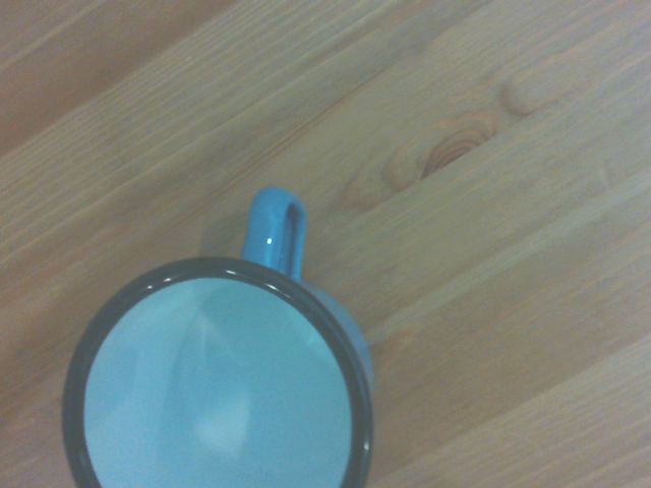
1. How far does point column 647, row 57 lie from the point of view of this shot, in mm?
237
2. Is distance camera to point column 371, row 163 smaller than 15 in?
Yes.
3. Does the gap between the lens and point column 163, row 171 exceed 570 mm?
No.
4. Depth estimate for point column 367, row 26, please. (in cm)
25.6
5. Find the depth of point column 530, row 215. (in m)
0.240
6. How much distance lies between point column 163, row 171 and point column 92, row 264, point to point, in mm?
51
